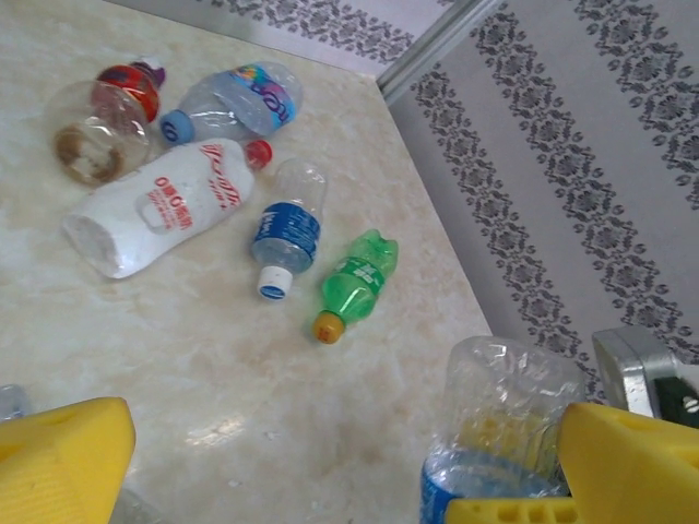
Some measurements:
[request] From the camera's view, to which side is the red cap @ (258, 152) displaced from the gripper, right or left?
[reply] left
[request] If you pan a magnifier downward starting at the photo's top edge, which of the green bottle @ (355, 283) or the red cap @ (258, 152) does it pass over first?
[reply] the red cap
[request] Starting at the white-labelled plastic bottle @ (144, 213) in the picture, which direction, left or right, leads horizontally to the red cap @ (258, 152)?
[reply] right
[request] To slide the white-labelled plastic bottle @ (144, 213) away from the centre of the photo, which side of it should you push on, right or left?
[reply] right
